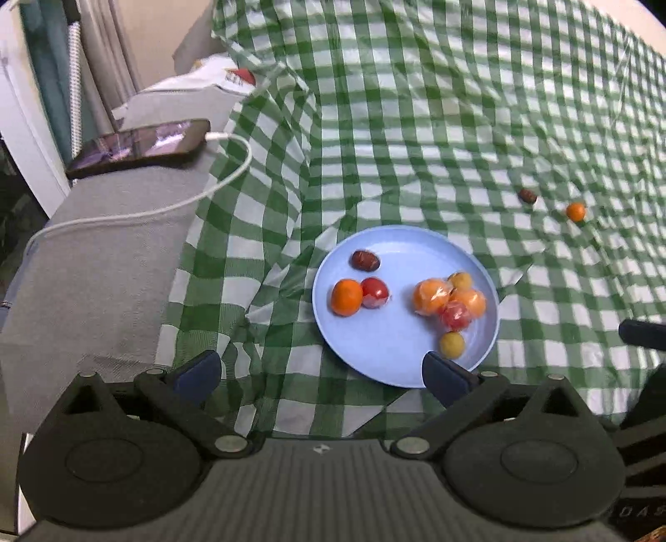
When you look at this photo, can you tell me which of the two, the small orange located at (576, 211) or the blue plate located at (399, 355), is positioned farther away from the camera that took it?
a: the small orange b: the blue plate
a

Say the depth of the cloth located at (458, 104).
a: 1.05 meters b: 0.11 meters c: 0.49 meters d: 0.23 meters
c

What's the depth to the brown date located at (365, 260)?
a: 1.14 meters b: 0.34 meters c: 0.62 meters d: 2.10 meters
b

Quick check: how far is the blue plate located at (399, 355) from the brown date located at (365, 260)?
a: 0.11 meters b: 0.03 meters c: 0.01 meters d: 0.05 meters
a

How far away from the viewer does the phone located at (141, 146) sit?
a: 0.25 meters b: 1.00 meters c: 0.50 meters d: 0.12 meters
a

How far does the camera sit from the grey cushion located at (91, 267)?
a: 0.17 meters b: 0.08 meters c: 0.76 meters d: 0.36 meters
a

